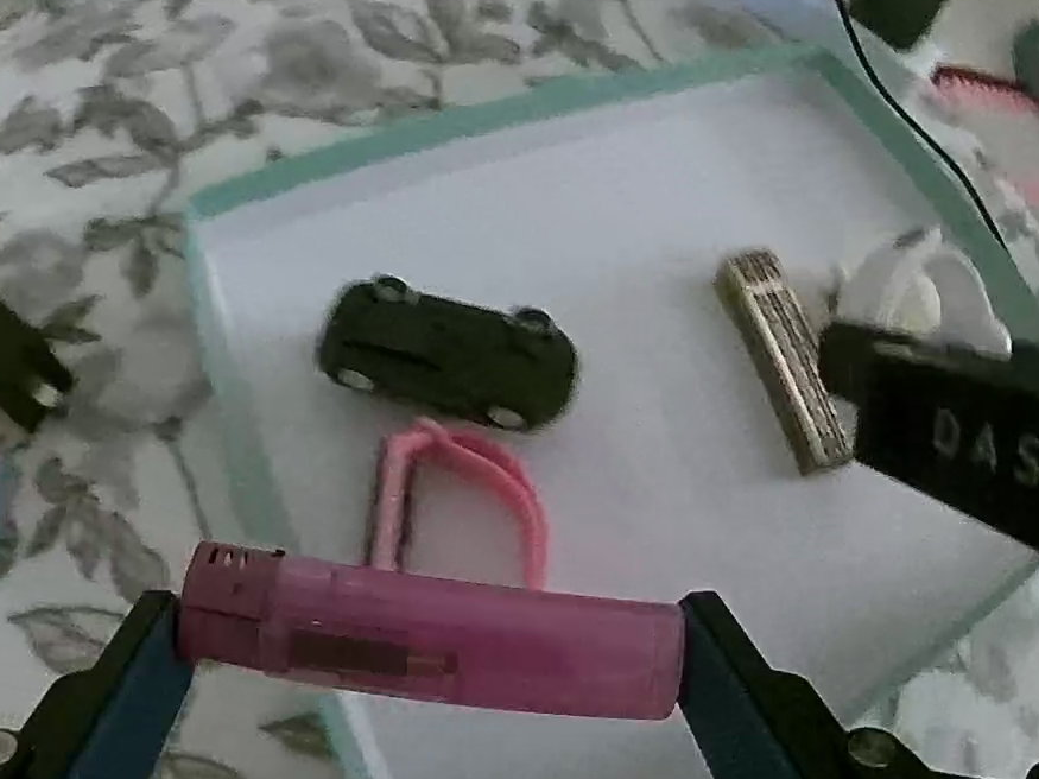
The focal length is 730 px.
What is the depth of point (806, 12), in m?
0.302
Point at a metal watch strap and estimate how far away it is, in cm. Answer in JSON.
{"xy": [779, 360], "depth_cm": 21.4}
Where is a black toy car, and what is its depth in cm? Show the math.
Pixel: (447, 354)
Edge pixels: (324, 325), (576, 383)
Size in the image = √((576 − 324)² + (383 − 325)²) = 259 px
Physical size ≈ 7.4 cm
Distance from the camera = focal length × physical size ÷ size in the image = 730 × 7.4 ÷ 259 = 20.9 cm
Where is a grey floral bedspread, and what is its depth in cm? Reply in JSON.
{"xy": [310, 10], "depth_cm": 32.0}
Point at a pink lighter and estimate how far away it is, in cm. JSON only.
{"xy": [429, 645], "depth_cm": 10.4}
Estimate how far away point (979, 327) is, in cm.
14.7
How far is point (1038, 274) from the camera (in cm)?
25.2
